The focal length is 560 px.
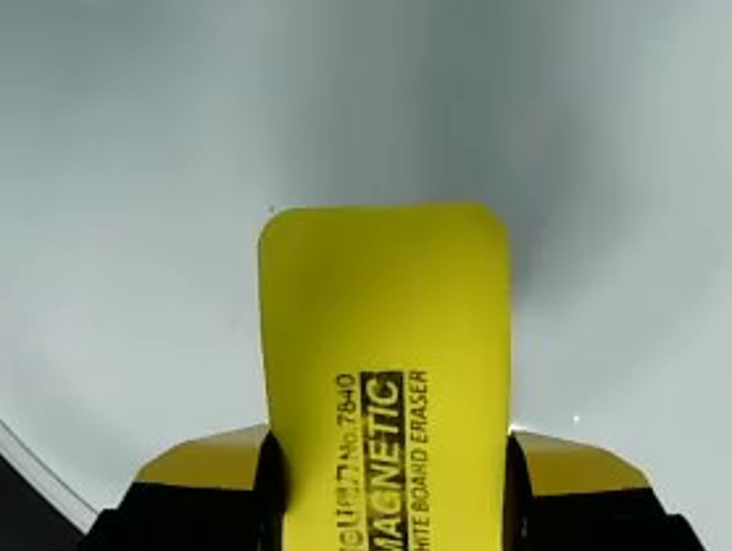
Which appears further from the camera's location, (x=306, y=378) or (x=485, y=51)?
(x=485, y=51)

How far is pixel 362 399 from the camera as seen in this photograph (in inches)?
3.87

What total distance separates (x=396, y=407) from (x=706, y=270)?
12.9cm

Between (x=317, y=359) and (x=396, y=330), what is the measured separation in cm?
1.5

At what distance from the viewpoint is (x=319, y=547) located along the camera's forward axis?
0.321 feet

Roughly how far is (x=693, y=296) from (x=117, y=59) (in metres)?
0.227

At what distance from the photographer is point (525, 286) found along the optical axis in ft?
0.568

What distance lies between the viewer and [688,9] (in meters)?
0.152

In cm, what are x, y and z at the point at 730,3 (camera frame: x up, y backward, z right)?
(9.2, -14.9, 13.0)

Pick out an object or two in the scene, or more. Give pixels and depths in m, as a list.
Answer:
- yellow eraser [385,344]: 0.099 m

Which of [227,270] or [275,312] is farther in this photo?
[227,270]

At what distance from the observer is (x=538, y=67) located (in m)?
0.164

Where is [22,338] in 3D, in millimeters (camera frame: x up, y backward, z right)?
(-32, -208, -149)

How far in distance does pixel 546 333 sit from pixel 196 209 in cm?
12.6

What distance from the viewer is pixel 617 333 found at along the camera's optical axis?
0.558 ft

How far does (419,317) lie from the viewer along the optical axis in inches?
3.87

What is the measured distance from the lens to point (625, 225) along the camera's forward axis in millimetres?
165

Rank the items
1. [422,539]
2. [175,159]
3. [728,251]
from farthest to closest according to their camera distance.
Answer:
1. [175,159]
2. [728,251]
3. [422,539]
